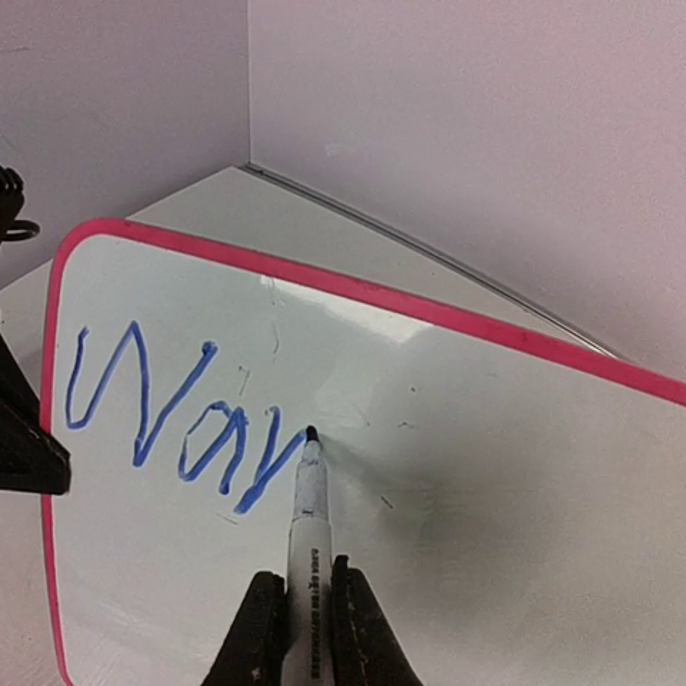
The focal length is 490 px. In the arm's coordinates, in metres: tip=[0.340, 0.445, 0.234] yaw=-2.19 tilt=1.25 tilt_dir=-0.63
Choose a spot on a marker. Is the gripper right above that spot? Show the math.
Marker: pixel (309, 508)
Spot straight below the gripper: (316, 589)
Offset right in the image ~ -0.001 m
Offset up in the image ~ 0.022 m
Image right, in the arm's axes = (cos(yaw), sin(yaw)) = (cos(-2.19), sin(-2.19)) = (-0.580, -0.814)
Image up, in the arm's axes = (-sin(yaw), cos(yaw)) = (0.814, -0.580)
Move = offset right * image right + offset up * image up = -0.001 * (-0.580, -0.814) + 0.022 * (0.814, -0.580) = (0.018, -0.012) m
Target = tip + move = (0.340, 0.445) + (0.018, -0.012) = (0.358, 0.433) m
Length of the move = sqrt(0.018**2 + (-0.012)**2) = 0.022 m
Lined up (within 0.02 m)? 0.022 >= 0.02, so no
